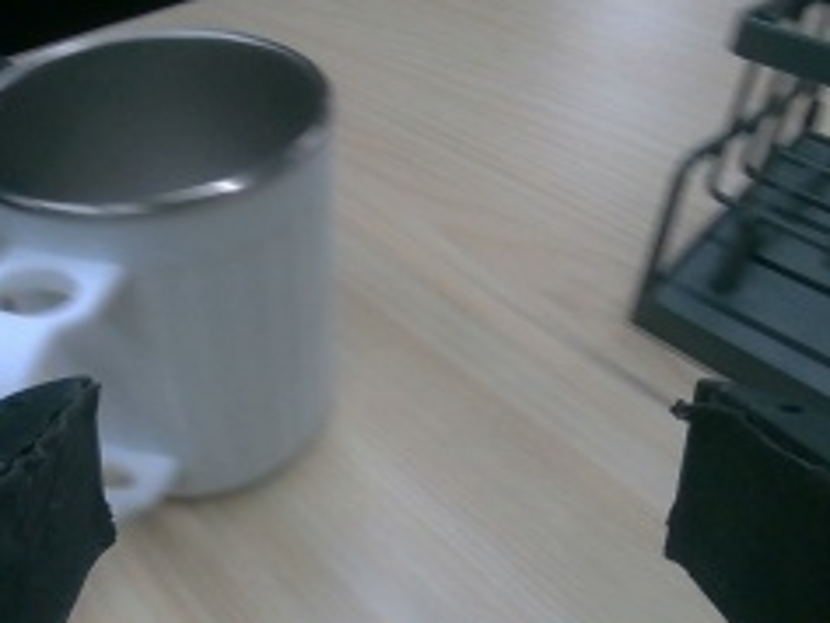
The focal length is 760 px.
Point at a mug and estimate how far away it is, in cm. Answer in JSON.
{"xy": [208, 131], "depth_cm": 18.9}
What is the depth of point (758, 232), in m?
0.23
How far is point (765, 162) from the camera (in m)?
0.25
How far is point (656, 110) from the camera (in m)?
0.37
